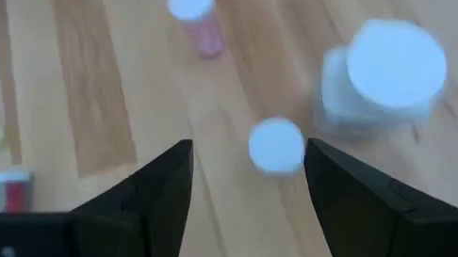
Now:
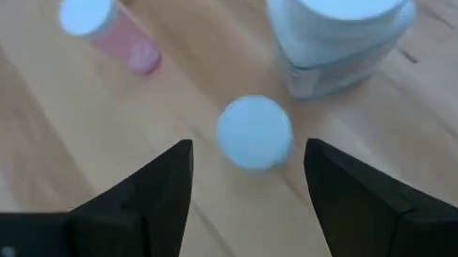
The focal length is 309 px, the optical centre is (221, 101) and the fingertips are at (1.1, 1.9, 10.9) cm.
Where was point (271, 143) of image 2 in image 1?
[287, 160]
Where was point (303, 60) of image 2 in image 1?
[333, 108]
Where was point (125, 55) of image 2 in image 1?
[199, 37]
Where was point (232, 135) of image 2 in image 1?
[261, 143]
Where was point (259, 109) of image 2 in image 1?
[285, 133]
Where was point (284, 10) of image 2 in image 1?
[335, 73]
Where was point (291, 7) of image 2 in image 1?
[341, 75]
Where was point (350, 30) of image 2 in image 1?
[375, 109]
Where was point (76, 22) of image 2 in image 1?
[180, 8]
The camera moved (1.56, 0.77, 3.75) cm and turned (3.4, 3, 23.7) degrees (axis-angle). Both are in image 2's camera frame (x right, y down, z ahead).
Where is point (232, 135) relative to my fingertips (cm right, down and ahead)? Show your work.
In image 1: (261, 143)
Lens distortion: small
Without the rotation = (261, 143) rotated by (-3.4, -3, -23.7) degrees = (263, 145)
Shift in x = 263 - 232 = 31 px
Pixels from centre = 263 - 221 = 42 px
Depth = (focal length * move right - pixels from centre * move ahead) / shift = (309 * 1.56 - 42 * 3.75) / 31 = (482.04 - 157.5) / 31 = 324.54 / 31 = 10.5 cm
Right of the camera = (x - centre x) * depth / focal length = (232 - 221) * 10.5 / 309 = 0.4 cm
Down from the camera = (y - centre y) * depth / focal length = (135 - 101) * 10.5 / 309 = 1.2 cm
From the fingertips = (right, down, depth) - fingertips = (0.4, 1.2, 10.5) - (1.1, 1.9, 10.9) = (-0.7, -0.7, -0.4) cm
Between the fingers? yes
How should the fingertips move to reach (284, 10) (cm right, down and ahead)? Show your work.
In image 1: (335, 73)
Lens distortion: small
Without the rotation = (335, 73) rotated by (-3.4, -3, -23.7) degrees = (300, 52)
Shift in y = 52 - 10 = 42 px
Pixels from centre = 52 - 101 = -49 px
Depth = (focal length * move down - pixels from centre * move ahead) / shift = (309 * 0.77 - (-49) * 3.75) / 42 = (237.93 - (-183.75)) / 42 = 421.68 / 42 = 10.0 cm
Right of the camera = (x - centre x) * depth / focal length = (284 - 221) * 10.0 / 309 = 2.0 cm
Down from the camera = (y - centre y) * depth / focal length = (10 - 101) * 10.0 / 309 = -2.9 cm
From the fingertips = (right, down, depth) - fingertips = (2.0, -2.9, 10.0) - (1.1, 1.9, 10.9) = (0.9, -4.8, -0.9) cm
Between the fingers? no
